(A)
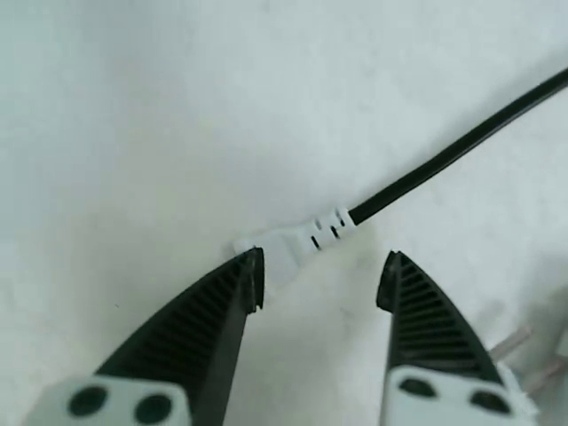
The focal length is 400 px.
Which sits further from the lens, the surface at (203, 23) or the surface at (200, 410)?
The surface at (203, 23)
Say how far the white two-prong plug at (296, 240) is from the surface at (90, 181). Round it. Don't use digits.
Ten centimetres
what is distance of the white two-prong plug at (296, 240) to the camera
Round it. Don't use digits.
Sixteen centimetres
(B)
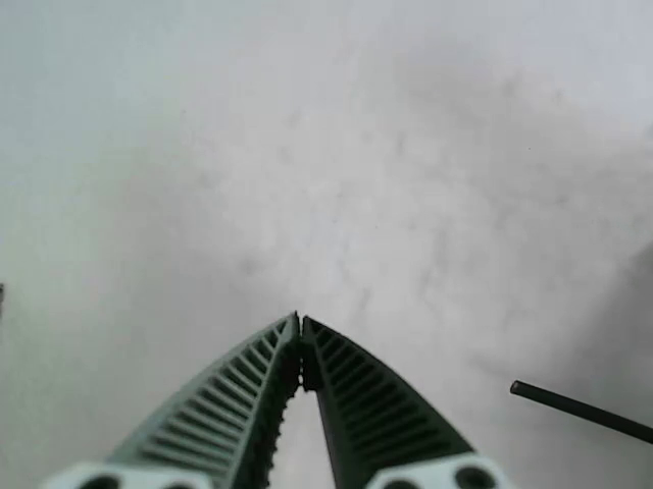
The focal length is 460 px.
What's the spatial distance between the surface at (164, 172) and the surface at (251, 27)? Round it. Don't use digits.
Seven centimetres
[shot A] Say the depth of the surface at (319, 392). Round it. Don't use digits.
Seventeen centimetres
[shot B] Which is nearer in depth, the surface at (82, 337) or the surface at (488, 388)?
The surface at (488, 388)
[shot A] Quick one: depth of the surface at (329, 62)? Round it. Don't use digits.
Fifteen centimetres
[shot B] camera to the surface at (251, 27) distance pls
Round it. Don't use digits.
Twenty centimetres
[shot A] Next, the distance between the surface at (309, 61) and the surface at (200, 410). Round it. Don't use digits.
Twelve centimetres
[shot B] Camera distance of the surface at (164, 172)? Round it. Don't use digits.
Nineteen centimetres
